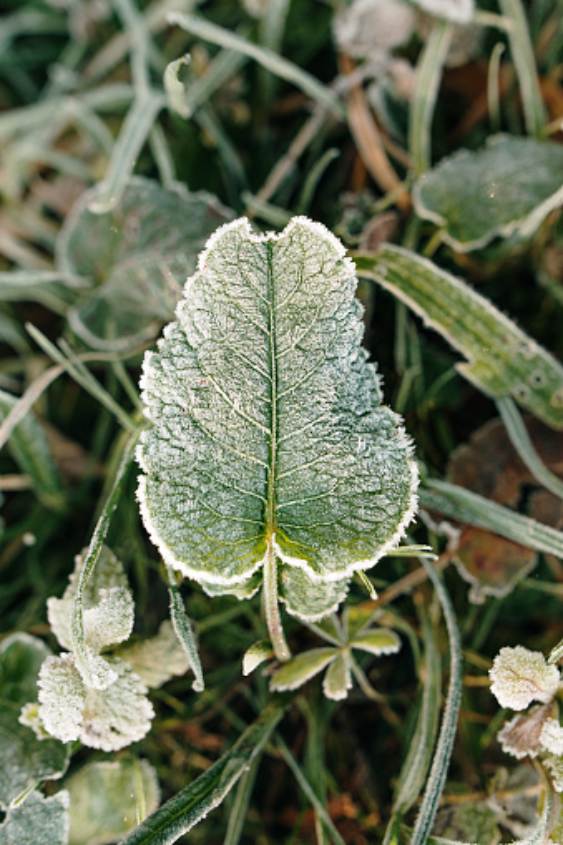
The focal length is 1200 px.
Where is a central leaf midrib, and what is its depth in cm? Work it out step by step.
Pixel: (273, 399)
Endpoints: (269, 243), (269, 538)
Size in the image = 538 − 243 = 295 px
Actual size ≈ 4.6 cm
Distance = focal length × actual size ÷ size in the image = 1200 × 4.6 ÷ 295 = 18.7 cm
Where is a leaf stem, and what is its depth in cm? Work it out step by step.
Pixel: (274, 606)
Endpoints: (268, 542), (281, 661)
Size in the image = √((281 − 268)² + (661 − 542)²) = 120 px
Actual size ≈ 2.0 cm
Distance = focal length × actual size ÷ size in the image = 1200 × 2.0 ÷ 120 = 20.0 cm
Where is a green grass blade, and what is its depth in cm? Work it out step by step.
Pixel: (261, 58)
Endpoints: (171, 12), (344, 112)
Size in the image = √((344 − 171)² + (112 − 12)²) = 200 px
Actual size ≈ 4.0 cm
Distance = focal length × actual size ÷ size in the image = 1200 × 4.0 ÷ 200 = 24.0 cm
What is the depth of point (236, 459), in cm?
18.7
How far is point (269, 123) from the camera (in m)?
0.282
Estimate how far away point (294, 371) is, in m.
0.185
